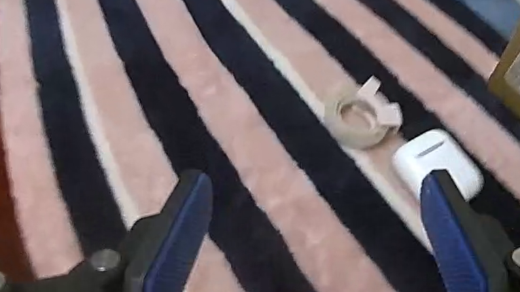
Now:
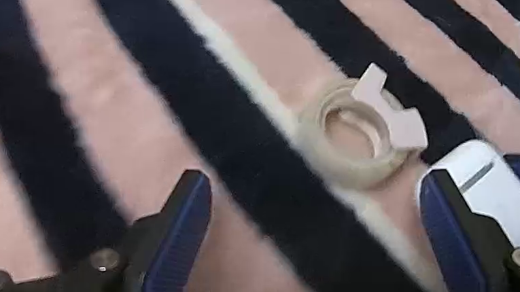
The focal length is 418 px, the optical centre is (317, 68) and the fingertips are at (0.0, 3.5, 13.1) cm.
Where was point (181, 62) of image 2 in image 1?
[258, 74]
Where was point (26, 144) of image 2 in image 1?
[161, 115]
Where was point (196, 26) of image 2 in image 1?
[267, 54]
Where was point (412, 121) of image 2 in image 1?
[393, 110]
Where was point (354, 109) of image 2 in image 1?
[359, 104]
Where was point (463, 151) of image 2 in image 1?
[429, 134]
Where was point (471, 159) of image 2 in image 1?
[432, 139]
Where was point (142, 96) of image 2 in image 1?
[233, 92]
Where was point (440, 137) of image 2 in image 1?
[416, 124]
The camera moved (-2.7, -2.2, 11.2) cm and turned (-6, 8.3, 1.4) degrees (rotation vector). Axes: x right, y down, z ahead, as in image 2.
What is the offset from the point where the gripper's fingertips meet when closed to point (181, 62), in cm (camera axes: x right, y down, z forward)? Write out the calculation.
Same point in image 1: (258, 74)
Lens distortion: small
With the camera's turn undone = (258, 74) rotated by (6, -8.3, -1.4) degrees = (194, 32)
Parallax in y = 32 - 62 = -30 px
Pixels from centre = 32 - 68 = -36 px
Depth = (focal length × move down - pixels from centre × move ahead) / parallax = (418 × (-2.2) - (-36) × 11.2) / (-30) = (-919.6 - (-403.2)) / (-30) = -516.4 / (-30) = 17.2 cm
Right of the camera ≈ -5.8 cm
Down from the camera ≈ -0.2 cm
Offset = (right, down, depth) - fingertips = (-5.8, -0.2, 17.2) - (0.0, 3.5, 13.1) = (-5.8, -3.7, 4.1) cm
Would the fingertips close on that exact spot? no
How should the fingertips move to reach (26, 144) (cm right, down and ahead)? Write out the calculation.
Same point in image 1: (161, 115)
Lens distortion: too large to triangulate
Estimated depth ≈ 12.6 cm
Right of the camera ≈ -10.8 cm
Down from the camera ≈ 2.8 cm
Offset = (right, down, depth) - fingertips = (-10.8, 2.8, 12.6) - (0.0, 3.5, 13.1) = (-10.8, -0.7, -0.5) cm
Would the fingertips close on that exact spot? no
